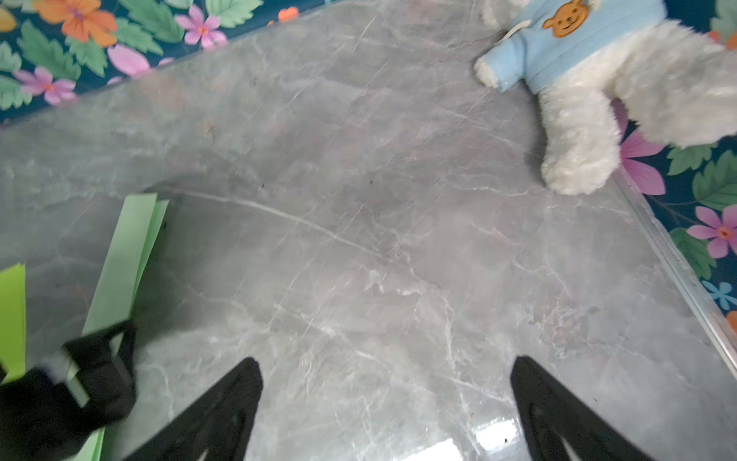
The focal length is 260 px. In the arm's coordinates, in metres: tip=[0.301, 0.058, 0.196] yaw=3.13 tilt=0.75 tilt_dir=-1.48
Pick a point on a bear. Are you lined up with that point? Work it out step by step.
Bear: pixel (597, 99)
Going straight down, the gripper lands at: (398, 329)
Offset right in the picture ≈ 0.221 m
Offset up in the picture ≈ 0.225 m
Picture right, in the arm's axes = (cos(yaw), sin(yaw)) = (cos(3.13), sin(3.13)) = (-1.000, 0.012)
Picture up, in the arm's axes = (-sin(yaw), cos(yaw)) = (-0.012, -1.000)
Move = offset right × picture right + offset up × picture up = 0.221 × (-1.000, 0.012) + 0.225 × (-0.012, -1.000) = (-0.224, -0.222) m
New position = tip + move = (0.301, 0.058) + (-0.224, -0.222) = (0.077, -0.164) m
Distance to move = √((-0.224)² + (-0.222)²) = 0.315 m
Lined up (within 0.02 m)? 0.315 ≥ 0.02, so no
